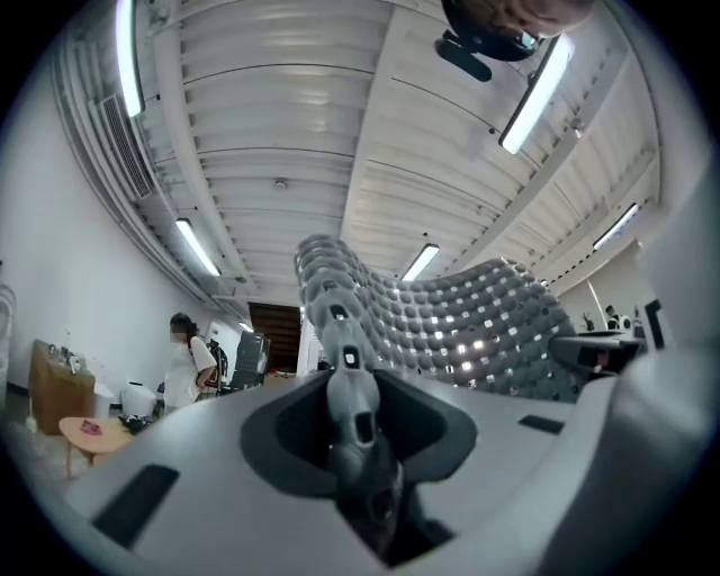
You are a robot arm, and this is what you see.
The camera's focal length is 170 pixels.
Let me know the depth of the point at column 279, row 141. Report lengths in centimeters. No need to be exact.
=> 108 centimeters.
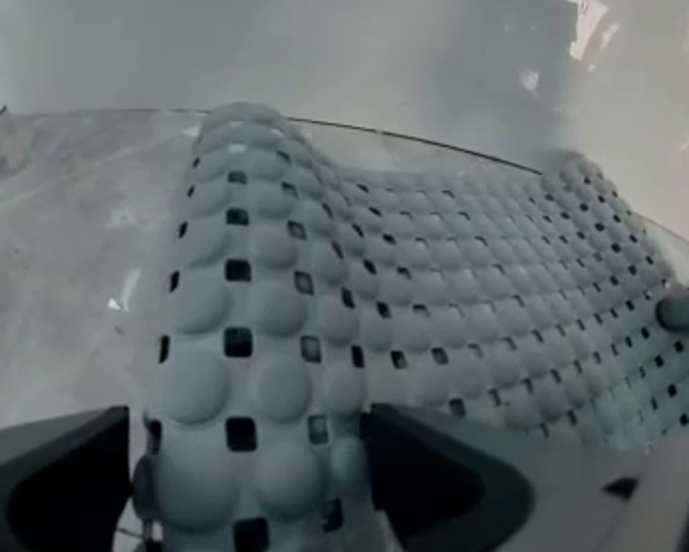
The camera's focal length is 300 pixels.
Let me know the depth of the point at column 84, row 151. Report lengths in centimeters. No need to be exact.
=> 20 centimeters.
